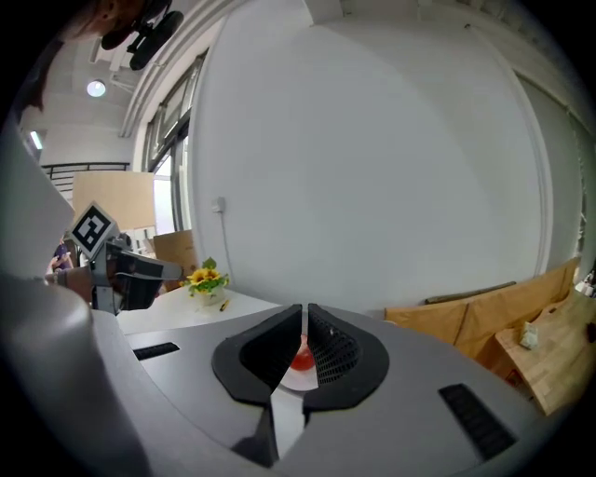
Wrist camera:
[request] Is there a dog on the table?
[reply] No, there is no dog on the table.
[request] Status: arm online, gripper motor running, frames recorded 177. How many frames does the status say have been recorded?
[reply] The status says 177 frames have been recorded.
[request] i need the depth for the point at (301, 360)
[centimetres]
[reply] 25.6
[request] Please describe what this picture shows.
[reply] A wide-angle view from a gripper with black jaws over a grey table, with a red object between the jaws, yellow flowers off to the left, and a large pale wall behind.
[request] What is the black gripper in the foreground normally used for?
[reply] Grasping and holding objects.
